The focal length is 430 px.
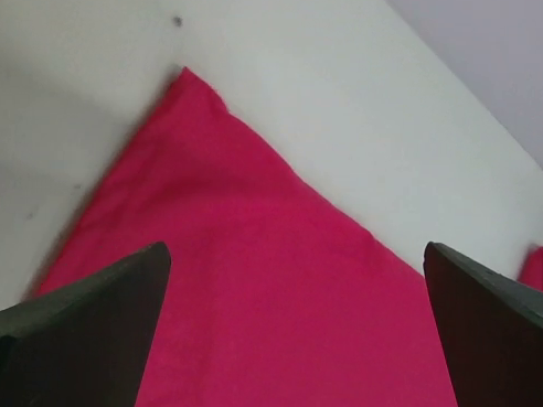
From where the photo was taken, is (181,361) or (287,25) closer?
(181,361)

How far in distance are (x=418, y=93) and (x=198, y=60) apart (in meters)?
0.202

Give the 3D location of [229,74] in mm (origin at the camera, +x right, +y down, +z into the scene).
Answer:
(-25, -77, 262)

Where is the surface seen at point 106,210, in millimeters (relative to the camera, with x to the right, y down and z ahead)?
(-82, 3, 221)

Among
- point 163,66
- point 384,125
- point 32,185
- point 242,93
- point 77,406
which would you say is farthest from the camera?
point 384,125

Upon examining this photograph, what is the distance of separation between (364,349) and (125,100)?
239 millimetres

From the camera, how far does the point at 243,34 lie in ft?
0.876

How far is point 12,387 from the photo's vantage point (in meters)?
0.073

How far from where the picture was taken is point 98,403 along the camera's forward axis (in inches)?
4.01

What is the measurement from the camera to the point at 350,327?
12.41 inches

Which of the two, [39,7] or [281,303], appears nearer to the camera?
[39,7]

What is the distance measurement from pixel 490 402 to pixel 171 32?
22.8cm

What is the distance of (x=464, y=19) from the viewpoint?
32.8 cm

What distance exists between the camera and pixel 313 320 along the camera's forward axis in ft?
0.973

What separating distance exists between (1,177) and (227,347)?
0.148 m

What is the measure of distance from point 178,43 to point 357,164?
5.98 inches

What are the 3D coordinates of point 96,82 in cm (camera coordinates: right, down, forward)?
(-8.7, -6.1, 22.1)

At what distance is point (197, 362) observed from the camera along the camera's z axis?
247 mm

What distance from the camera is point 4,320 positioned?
0.085 metres

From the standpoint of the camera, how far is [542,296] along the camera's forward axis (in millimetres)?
92

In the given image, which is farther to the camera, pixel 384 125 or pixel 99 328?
pixel 384 125

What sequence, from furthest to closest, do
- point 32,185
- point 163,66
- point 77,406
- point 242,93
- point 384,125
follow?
point 384,125, point 242,93, point 163,66, point 32,185, point 77,406

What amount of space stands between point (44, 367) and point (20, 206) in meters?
0.145
